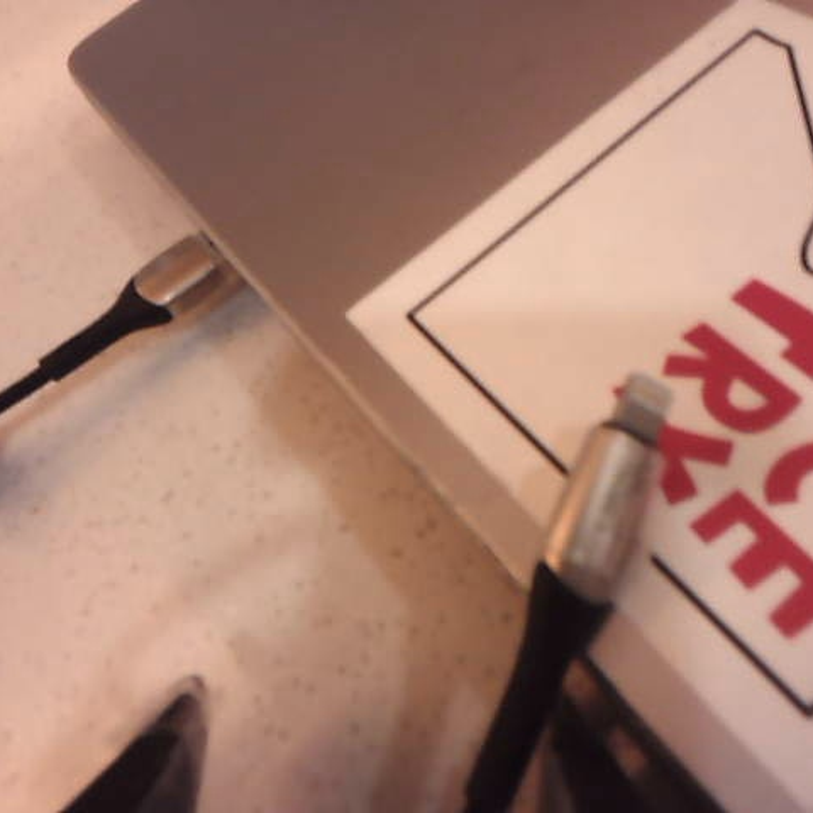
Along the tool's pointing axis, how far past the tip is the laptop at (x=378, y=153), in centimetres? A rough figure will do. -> about 8 cm
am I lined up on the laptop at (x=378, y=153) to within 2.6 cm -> nope
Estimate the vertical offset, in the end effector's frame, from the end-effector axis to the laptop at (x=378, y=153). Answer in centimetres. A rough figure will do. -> 5 cm up
